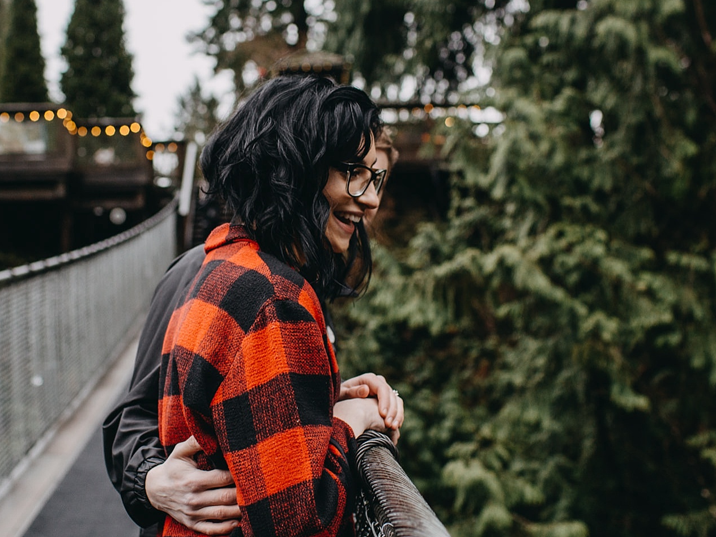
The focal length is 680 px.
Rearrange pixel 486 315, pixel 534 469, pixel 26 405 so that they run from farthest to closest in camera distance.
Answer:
1. pixel 486 315
2. pixel 534 469
3. pixel 26 405

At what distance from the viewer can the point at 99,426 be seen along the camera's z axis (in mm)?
5778

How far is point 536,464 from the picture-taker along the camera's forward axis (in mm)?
5514

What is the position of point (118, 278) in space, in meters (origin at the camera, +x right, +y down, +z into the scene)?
(-3.23, 0.13, 8.85)

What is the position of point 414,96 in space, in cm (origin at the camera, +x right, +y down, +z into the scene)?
(77, -244, 972)

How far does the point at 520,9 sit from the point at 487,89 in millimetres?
3008

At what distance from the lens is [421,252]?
6277 millimetres

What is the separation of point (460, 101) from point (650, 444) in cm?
342

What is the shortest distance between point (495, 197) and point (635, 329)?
1335mm

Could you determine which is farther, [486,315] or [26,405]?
[486,315]

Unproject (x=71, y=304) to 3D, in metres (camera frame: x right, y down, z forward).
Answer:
(-2.77, 0.35, 6.33)

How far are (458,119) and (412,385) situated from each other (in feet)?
13.0

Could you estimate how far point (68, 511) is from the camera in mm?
4052

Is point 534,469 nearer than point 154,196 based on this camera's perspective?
Yes

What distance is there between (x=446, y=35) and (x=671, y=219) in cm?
373

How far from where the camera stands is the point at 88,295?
23.2 feet

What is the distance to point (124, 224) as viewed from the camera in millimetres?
17665

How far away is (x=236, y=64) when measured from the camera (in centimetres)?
2021

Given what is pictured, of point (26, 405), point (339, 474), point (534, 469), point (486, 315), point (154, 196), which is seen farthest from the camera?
point (154, 196)

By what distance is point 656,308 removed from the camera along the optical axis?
5.04 m

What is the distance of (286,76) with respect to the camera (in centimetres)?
124

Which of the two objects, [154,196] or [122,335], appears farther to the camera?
[154,196]

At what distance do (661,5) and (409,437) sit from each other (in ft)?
14.3
